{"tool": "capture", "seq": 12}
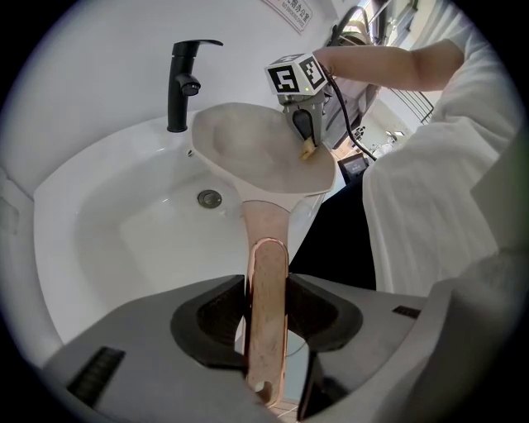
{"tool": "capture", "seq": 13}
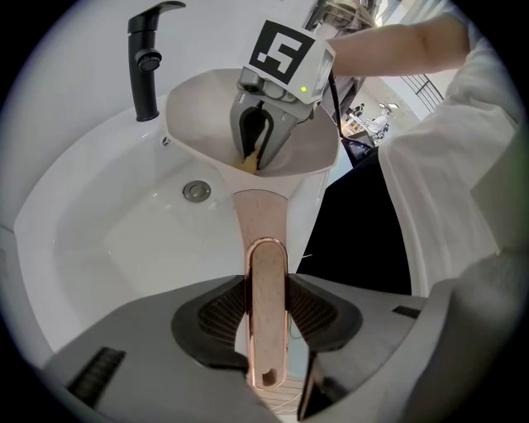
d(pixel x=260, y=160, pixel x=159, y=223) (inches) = 8.7
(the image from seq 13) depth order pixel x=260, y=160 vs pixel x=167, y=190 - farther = pixel x=167, y=190
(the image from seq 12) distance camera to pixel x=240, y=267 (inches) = 9.7
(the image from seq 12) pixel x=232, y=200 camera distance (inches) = 13.1
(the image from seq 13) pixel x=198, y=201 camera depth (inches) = 9.9
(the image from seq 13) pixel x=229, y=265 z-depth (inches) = 8.4
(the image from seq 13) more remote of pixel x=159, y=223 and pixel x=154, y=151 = pixel x=159, y=223
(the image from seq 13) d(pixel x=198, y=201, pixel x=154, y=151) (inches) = 5.1
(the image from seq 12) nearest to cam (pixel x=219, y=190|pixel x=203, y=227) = pixel x=203, y=227
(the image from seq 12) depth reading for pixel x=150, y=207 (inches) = 8.5
